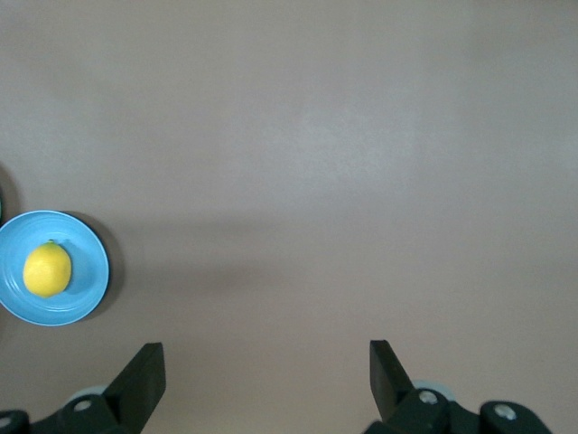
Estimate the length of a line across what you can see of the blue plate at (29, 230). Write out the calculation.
True size: about 19.6 cm
Edges: (54, 212), (54, 325)
Apparent size = 325 - 212 = 113 px
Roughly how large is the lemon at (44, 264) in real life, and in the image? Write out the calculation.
True size: about 7.9 cm
Edges: (36, 248), (58, 292)
Apparent size = sqrt((58 - 36)^2 + (292 - 248)^2) = 49 px
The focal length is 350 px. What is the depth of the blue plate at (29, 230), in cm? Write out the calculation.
Depth = focal length * true size / apparent size = 350 * 19.6 / 113 = 60.7 cm
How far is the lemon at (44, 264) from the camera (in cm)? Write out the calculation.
Depth = focal length * true size / apparent size = 350 * 7.9 / 49 = 56.4 cm
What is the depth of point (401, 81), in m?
0.59
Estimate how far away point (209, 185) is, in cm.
59.8
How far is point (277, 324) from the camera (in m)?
0.63
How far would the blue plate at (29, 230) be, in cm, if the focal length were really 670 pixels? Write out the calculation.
Depth = focal length * true size / apparent size = 670 * 19.6 / 113 = 116.2 cm
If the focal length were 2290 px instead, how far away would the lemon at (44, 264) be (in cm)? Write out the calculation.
Depth = focal length * true size / apparent size = 2290 * 7.9 / 49 = 369.2 cm
